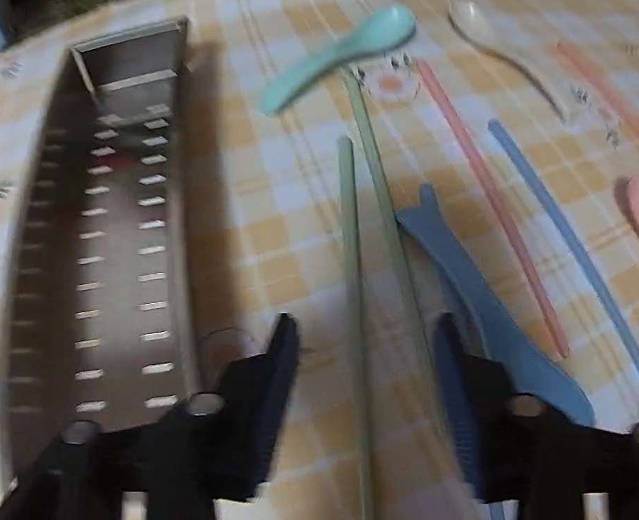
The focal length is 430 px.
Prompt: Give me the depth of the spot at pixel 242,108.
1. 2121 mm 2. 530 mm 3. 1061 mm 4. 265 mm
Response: 4

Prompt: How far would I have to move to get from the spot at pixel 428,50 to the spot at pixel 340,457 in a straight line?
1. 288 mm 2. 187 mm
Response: 1

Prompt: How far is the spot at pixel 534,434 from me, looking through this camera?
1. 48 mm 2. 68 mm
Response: 2

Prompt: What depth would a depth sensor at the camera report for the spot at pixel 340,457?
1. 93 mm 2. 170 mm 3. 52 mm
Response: 2

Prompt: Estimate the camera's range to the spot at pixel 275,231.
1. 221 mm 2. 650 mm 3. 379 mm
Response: 1

